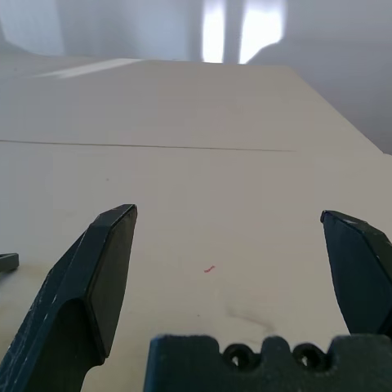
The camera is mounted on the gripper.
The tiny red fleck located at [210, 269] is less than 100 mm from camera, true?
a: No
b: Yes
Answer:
a
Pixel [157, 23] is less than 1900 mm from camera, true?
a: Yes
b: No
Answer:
a
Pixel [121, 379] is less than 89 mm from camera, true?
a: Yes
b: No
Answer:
b
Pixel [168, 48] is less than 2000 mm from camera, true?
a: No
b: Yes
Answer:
b
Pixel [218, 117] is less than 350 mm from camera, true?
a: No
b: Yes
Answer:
a
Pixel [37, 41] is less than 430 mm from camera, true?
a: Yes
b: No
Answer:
b
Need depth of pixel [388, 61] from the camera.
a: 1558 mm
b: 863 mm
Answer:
b
